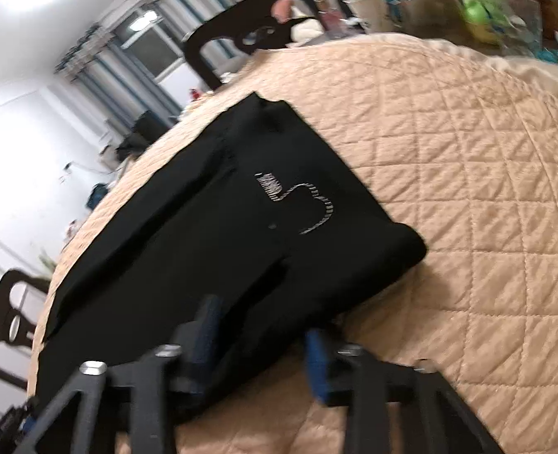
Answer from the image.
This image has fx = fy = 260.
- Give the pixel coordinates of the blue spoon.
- blue spoon not visible
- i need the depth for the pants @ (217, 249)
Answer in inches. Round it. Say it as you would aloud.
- six inches
